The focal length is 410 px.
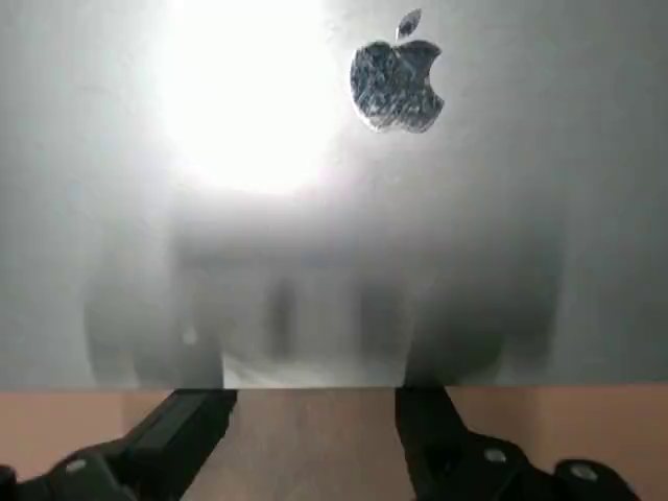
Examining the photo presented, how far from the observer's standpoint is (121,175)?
0.365ft

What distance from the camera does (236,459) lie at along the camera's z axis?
0.504ft

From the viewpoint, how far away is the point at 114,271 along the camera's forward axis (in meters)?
0.119

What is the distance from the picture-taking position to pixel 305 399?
0.492ft

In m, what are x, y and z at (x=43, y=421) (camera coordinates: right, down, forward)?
(-0.112, 0.064, 0.153)

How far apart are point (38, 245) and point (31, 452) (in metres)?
0.092

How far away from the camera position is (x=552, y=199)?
10.9 centimetres

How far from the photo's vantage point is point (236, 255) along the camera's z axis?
0.379 feet

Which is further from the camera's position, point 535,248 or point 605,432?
point 605,432

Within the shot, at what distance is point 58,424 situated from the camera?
15.3cm

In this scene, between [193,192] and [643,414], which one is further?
[643,414]

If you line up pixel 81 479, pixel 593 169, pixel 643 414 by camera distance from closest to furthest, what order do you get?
pixel 81 479, pixel 593 169, pixel 643 414

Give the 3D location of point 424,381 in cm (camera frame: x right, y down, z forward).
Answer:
(2.7, 3.9, 12.3)

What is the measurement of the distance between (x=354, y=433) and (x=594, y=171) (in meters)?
0.119

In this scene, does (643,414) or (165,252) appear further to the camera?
(643,414)

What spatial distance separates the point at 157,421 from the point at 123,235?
0.172 ft

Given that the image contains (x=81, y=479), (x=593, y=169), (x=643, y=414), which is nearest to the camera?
(x=81, y=479)

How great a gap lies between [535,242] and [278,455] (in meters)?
0.119

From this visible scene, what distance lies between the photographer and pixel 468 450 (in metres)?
0.089

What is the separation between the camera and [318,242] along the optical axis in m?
0.114

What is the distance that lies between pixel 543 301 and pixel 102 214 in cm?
12.9

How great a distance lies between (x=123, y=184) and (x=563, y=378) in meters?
0.141

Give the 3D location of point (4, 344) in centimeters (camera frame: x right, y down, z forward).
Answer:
(-10.5, 2.9, 12.7)
